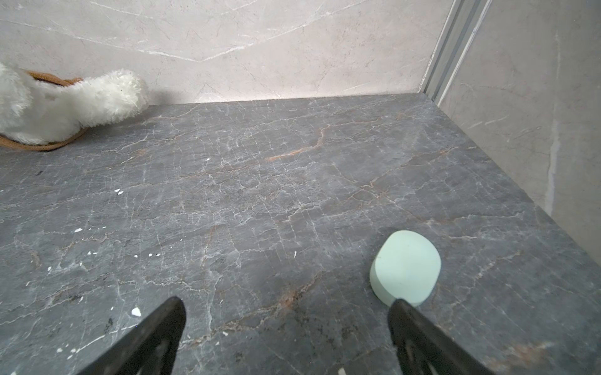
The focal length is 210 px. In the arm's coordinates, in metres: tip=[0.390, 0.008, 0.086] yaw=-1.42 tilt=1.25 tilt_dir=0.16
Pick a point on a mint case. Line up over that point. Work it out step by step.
Mint case: at (406, 268)
Going straight down, the gripper lands at: (288, 346)
Error right in the image ≈ 0.091 m
Error up in the image ≈ 0.041 m
Image right, in the arm's axes = (cos(yaw), sin(yaw)) = (cos(-1.42), sin(-1.42)) = (0.150, -0.989)
Image up, in the arm's axes = (-sin(yaw), cos(yaw)) = (0.989, 0.150)
Move = error right × image right + error up × image up = 0.091 × (0.150, -0.989) + 0.041 × (0.989, 0.150) = (0.054, -0.084) m
Goal = tip + move = (0.390, 0.008) + (0.054, -0.084) = (0.444, -0.076) m
Length of the move = √(0.054² + (-0.084)²) = 0.100 m
Lined up already (within 0.02 m)? 0.100 ≥ 0.02, so no
